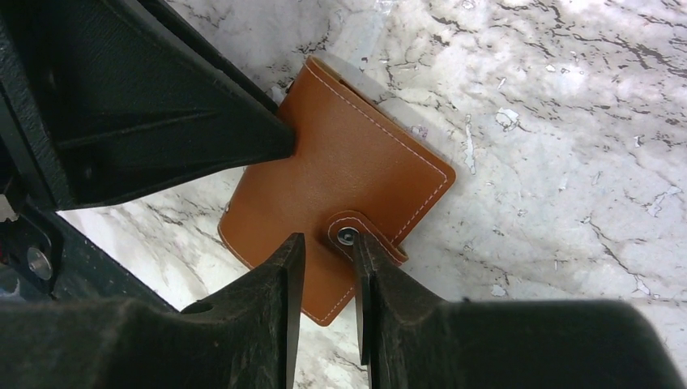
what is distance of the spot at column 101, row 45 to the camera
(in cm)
9.9 cm
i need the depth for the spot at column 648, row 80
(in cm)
11.2 cm
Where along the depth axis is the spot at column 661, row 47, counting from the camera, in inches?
4.3 in
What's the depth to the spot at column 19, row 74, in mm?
85 mm
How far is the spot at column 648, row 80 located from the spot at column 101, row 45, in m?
0.168 m
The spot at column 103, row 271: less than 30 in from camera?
yes
